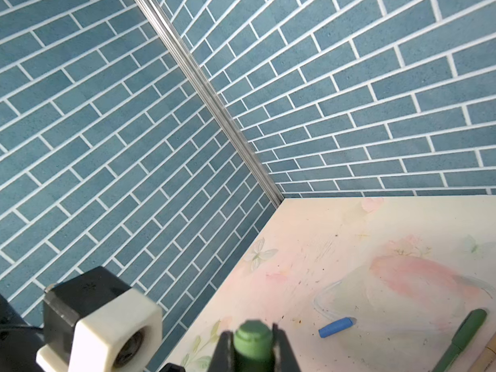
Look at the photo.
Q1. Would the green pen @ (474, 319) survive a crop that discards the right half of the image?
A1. no

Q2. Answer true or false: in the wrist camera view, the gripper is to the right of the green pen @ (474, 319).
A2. false

